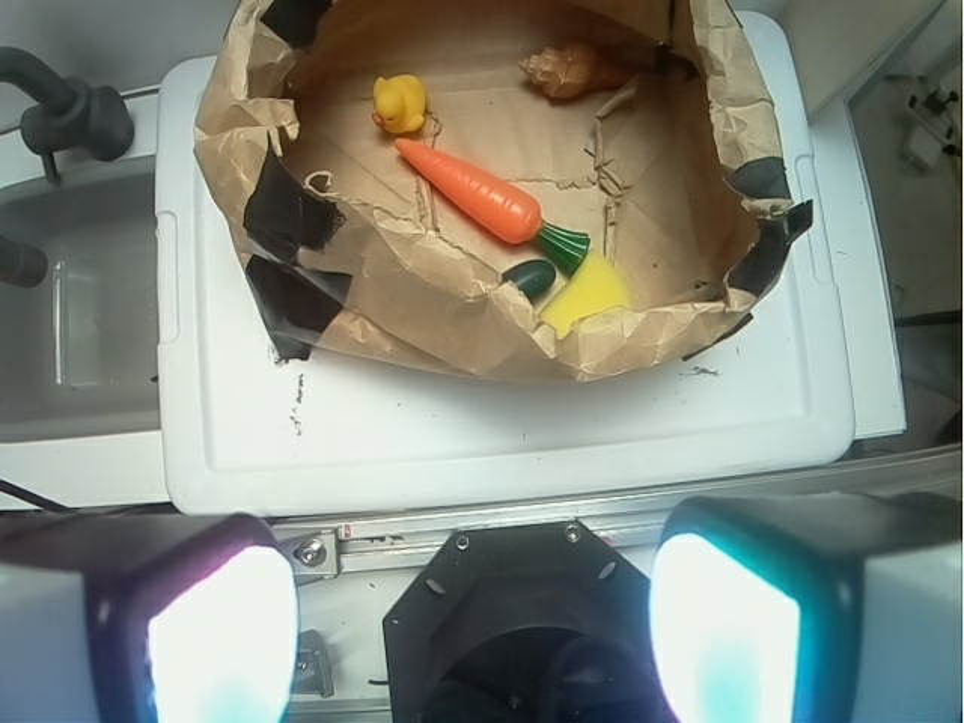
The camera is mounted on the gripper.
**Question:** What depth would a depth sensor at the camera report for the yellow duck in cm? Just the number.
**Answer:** 28.1

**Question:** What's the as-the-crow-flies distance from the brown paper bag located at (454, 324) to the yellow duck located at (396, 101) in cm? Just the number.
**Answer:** 15.8

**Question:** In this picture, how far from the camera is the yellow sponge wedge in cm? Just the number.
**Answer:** 27.9

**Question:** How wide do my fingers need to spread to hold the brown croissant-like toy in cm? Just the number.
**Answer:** 3.1

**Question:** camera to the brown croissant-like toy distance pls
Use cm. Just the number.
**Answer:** 27.7

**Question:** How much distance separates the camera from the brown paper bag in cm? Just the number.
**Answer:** 20.7

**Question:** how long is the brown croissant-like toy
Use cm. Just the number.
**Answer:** 5.2

